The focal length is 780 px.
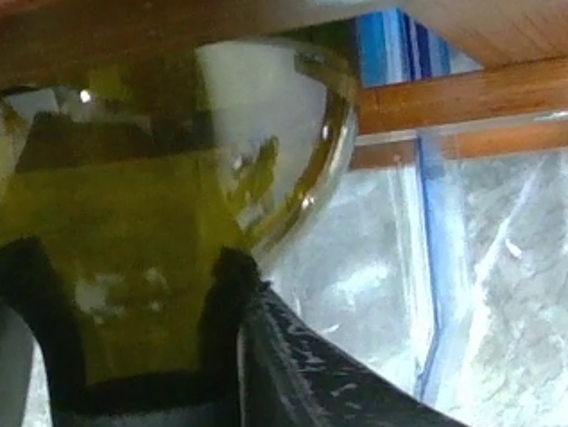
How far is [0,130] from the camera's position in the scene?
0.091 meters

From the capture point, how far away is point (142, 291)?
0.336ft

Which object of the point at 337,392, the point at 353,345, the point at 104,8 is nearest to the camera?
the point at 104,8

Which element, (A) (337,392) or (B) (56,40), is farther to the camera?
(A) (337,392)

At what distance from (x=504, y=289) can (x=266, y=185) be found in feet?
0.793

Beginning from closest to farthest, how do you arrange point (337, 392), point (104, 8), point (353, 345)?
point (104, 8) < point (337, 392) < point (353, 345)

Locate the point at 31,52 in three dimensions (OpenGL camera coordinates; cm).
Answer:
(-2.0, 1.3, -5.9)

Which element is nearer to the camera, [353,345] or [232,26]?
[232,26]

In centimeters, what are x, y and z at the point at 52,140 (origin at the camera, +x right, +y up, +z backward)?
(-2.8, 0.9, -9.1)

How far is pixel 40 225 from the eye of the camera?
97mm

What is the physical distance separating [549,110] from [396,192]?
0.559 feet

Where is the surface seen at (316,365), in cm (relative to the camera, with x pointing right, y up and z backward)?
(0.4, -1.9, -9.8)

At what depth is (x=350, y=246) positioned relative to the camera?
30.1 cm

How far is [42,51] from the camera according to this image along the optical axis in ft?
0.191

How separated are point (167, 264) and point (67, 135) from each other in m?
0.022

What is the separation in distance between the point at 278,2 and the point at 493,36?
0.211ft

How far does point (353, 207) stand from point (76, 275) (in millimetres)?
209

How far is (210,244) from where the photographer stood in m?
0.104

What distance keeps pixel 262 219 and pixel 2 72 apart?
5.0 cm

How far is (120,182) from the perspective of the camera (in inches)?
3.73

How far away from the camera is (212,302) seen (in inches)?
4.25

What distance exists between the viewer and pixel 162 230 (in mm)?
100

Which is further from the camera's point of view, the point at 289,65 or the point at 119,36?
the point at 289,65
